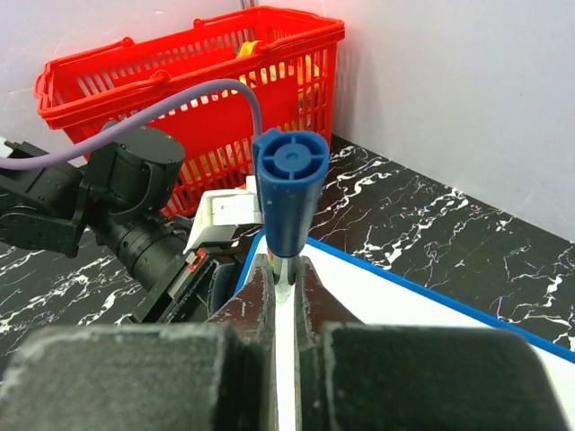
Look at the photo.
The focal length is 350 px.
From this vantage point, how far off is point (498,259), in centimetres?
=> 45.3 centimetres
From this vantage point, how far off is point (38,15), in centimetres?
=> 57.9 centimetres
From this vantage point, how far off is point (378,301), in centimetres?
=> 24.6 centimetres
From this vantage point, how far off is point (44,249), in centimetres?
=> 29.3 centimetres
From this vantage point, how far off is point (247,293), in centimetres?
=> 10.1 centimetres
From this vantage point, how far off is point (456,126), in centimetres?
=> 51.3 centimetres
